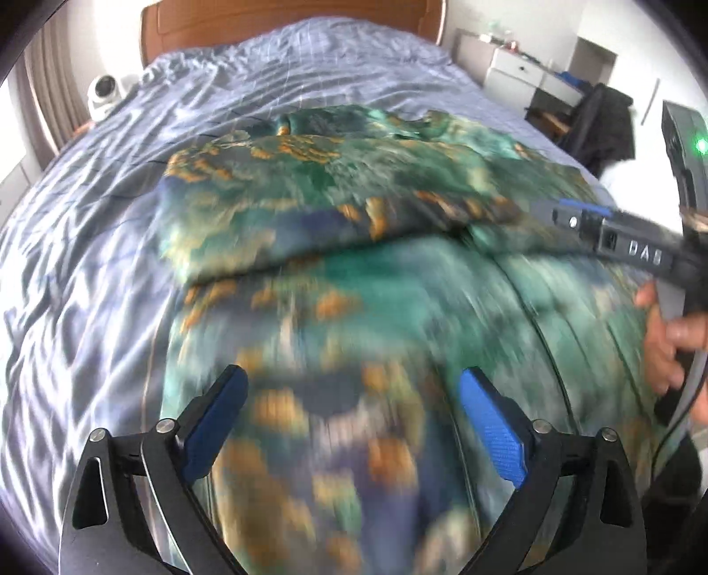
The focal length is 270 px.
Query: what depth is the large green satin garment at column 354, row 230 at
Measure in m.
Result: 0.191
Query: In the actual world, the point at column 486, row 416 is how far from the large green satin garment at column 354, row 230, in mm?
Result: 148
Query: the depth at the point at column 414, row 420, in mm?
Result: 133
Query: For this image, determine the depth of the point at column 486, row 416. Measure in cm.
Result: 8.2
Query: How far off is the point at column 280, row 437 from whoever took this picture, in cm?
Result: 12.2
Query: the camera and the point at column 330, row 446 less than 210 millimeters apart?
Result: Yes
